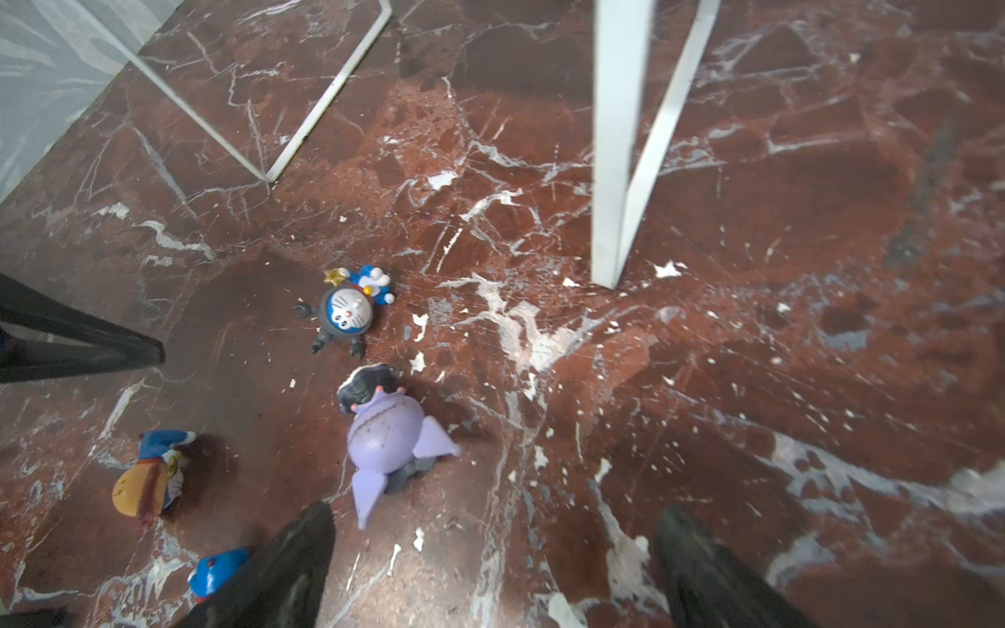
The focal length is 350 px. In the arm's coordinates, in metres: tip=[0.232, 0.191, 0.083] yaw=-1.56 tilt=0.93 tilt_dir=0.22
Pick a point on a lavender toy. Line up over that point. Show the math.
Lavender toy: at (399, 439)
Where the gripper would land: (531, 507)
Gap right in the picture ≈ -0.053 m
Gap up in the picture ≈ 0.027 m
Picture right, in the arm's axes = (cos(yaw), sin(yaw)) = (cos(-1.56), sin(-1.56)) = (0.011, -1.000)
Picture up, in the arm's axes = (-sin(yaw), cos(yaw)) = (1.000, 0.011)
Move = gap right × picture right + gap up × picture up = -0.053 × (0.011, -1.000) + 0.027 × (1.000, 0.011) = (0.026, 0.053) m
New position = tip + move = (0.232, 0.191) + (0.026, 0.053) = (0.258, 0.244) m
Distance to move = √(0.026² + 0.053²) = 0.059 m
Lined up to begin with (within 0.02 m)? 0.059 ≥ 0.02, so no
